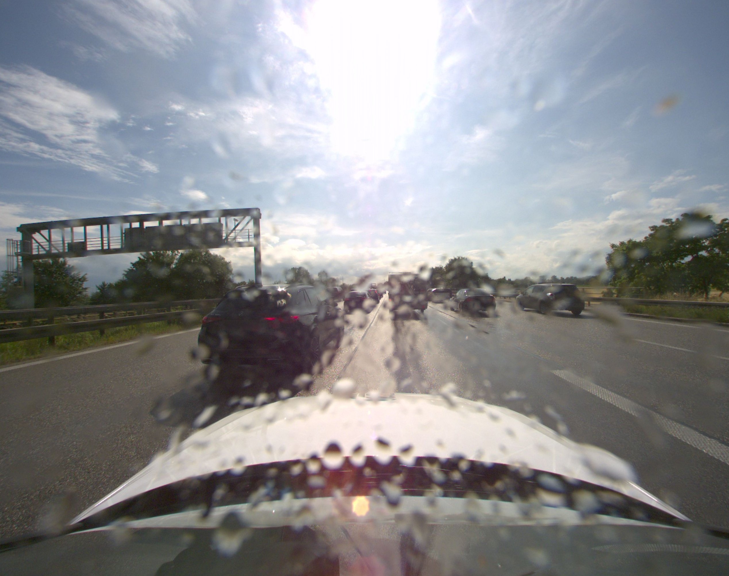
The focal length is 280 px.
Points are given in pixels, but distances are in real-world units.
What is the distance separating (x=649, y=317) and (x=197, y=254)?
53758 mm

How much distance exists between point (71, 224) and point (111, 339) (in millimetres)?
22556

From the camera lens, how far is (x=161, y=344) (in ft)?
27.6

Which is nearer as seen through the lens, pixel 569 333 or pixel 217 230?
pixel 569 333

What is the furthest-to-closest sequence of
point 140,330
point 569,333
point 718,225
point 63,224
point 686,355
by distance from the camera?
1. point 63,224
2. point 718,225
3. point 140,330
4. point 569,333
5. point 686,355

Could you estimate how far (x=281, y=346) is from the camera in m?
4.23

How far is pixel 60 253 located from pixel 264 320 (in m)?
30.2

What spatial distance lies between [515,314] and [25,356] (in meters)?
17.6

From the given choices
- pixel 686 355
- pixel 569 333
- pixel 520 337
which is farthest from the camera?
pixel 569 333

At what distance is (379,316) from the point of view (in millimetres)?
15173

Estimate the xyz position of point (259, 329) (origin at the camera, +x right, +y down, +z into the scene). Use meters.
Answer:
(-1.60, 0.63, 4.27)

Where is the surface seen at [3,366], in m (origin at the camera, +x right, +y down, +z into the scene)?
(-7.93, 1.69, 6.24)

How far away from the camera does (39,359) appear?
22.8ft

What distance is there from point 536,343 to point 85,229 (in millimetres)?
33462

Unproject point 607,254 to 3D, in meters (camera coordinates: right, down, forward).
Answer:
(21.72, -2.97, 24.57)

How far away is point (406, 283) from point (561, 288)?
296 inches

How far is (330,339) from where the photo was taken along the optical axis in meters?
6.79

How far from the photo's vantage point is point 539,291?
48.9 feet

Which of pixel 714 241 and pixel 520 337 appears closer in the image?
pixel 520 337

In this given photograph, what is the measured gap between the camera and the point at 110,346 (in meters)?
8.19

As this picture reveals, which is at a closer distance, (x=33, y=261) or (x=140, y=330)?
(x=140, y=330)

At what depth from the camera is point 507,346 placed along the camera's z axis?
6.97 meters

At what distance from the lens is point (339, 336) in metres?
7.64
